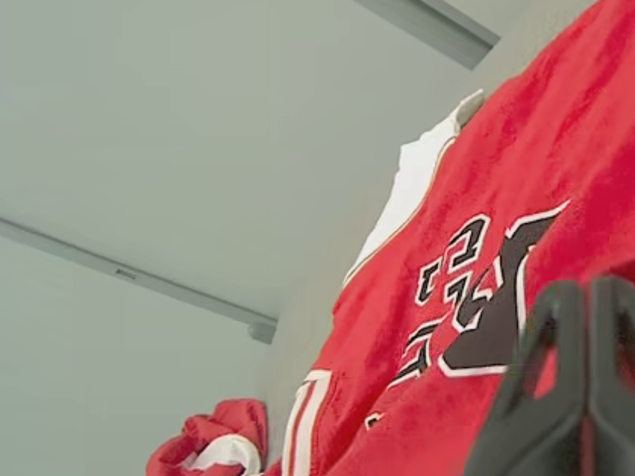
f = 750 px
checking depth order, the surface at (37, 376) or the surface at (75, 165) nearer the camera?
the surface at (75, 165)
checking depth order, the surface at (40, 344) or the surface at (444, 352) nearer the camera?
the surface at (444, 352)
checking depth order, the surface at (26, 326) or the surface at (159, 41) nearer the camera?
the surface at (159, 41)
